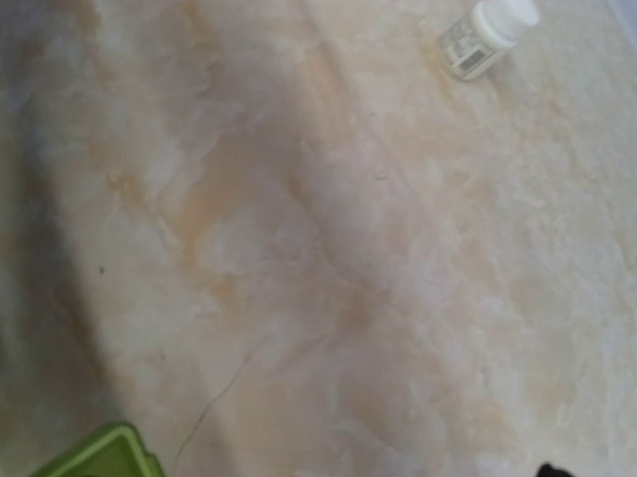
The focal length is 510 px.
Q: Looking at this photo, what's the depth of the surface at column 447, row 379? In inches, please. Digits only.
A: 9.3
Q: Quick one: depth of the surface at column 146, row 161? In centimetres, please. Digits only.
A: 19.9
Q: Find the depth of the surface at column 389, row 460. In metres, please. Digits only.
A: 0.209
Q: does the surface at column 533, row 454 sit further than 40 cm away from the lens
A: No.
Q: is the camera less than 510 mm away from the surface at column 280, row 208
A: Yes.
